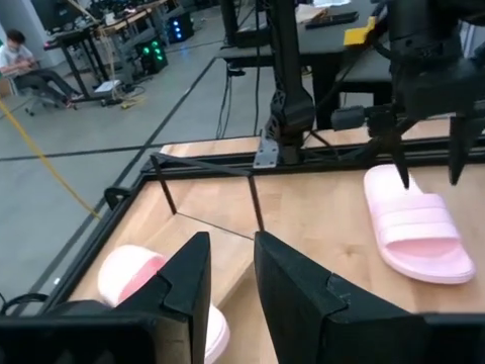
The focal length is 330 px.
Is the slide seen at (422, 251) more than 7.5 inches wide, edge to edge? (yes/no)
Answer:
no
What's the range from the camera to the slide seen at (422, 251)?
Answer:
Roughly 17.5 inches.
